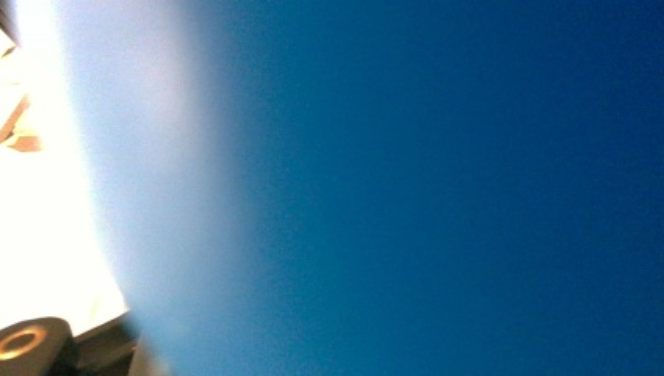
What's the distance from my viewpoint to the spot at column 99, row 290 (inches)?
About 12.2 in
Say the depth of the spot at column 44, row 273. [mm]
About 297 mm
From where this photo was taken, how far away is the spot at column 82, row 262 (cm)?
About 31.9 cm
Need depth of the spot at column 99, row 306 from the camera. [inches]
About 11.9 in
